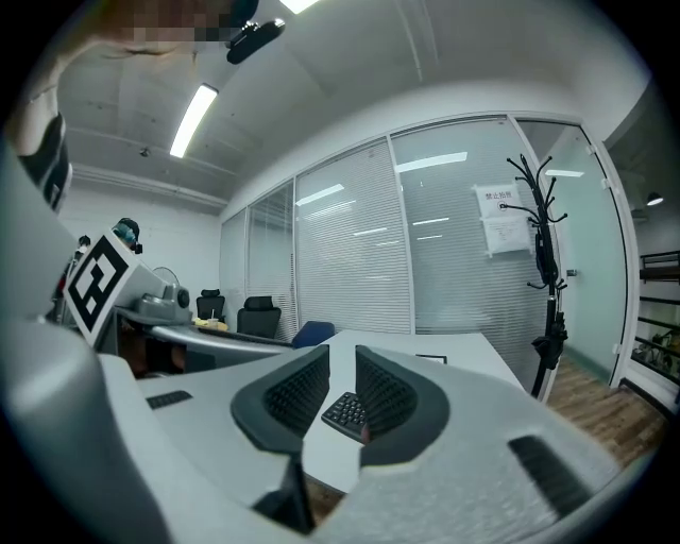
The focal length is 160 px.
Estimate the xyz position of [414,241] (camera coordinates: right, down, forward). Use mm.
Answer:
(494, -180, 1047)

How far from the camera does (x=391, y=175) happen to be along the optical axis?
113.7 cm

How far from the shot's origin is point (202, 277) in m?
2.46

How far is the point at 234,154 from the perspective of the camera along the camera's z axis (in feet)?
7.93

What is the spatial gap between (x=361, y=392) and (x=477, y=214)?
1214 mm

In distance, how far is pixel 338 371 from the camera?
624 millimetres

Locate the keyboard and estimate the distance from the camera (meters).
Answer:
(345, 413), 0.353 meters

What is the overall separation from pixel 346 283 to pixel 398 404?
1230 mm

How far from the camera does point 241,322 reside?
150.8 cm

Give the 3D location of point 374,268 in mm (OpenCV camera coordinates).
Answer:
(230, 5, 1180)

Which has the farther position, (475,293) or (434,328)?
(434,328)

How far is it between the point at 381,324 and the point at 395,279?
13.66 inches

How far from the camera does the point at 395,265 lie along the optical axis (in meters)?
1.10

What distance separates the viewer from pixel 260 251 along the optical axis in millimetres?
1980

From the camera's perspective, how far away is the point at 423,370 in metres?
0.07

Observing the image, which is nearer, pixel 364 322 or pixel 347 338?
pixel 347 338

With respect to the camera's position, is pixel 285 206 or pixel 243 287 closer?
pixel 285 206

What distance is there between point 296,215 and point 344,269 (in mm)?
837
